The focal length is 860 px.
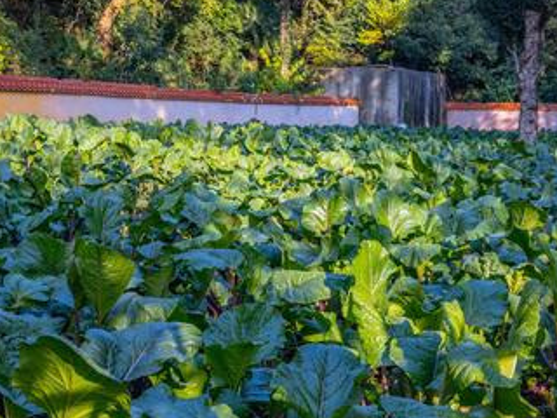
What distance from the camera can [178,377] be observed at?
1.35m

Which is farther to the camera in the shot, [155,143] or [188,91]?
[188,91]

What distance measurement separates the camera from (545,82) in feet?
126

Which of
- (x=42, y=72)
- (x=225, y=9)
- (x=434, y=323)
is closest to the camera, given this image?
(x=434, y=323)

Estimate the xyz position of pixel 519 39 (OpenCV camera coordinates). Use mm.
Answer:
(9709, -6831, 34416)

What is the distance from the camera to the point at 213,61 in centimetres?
3251

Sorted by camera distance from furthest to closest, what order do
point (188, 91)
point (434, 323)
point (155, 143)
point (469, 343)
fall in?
point (188, 91) > point (155, 143) > point (434, 323) > point (469, 343)

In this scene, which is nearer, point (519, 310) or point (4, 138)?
point (519, 310)

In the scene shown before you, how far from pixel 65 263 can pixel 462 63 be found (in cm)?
3852

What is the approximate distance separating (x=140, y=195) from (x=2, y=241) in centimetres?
141

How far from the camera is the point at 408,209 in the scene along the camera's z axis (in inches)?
102

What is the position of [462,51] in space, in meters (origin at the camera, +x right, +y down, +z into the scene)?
(8.26, -7.08, 38.48)

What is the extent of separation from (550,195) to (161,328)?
323 centimetres

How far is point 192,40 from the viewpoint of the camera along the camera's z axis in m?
32.0

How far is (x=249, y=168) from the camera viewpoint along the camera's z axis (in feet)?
16.3

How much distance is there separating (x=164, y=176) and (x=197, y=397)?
3719 millimetres

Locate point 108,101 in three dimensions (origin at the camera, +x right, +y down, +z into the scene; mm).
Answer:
(-3688, -2326, 18776)

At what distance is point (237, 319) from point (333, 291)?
0.69m

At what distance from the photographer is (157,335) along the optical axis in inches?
47.6

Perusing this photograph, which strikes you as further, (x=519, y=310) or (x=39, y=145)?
(x=39, y=145)

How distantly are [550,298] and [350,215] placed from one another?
1.14 meters

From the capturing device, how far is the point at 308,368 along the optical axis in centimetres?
113

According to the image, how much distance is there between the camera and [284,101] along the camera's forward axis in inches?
981
